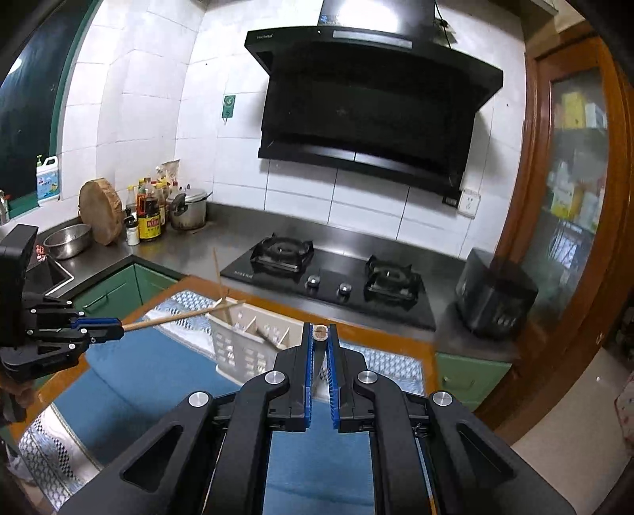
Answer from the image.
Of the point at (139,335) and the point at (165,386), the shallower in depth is the point at (165,386).
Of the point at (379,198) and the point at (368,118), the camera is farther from the point at (379,198).
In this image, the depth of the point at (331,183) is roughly 104.7 cm.
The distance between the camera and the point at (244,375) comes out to 39.1 cm.
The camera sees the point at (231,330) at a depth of 34.5 cm.
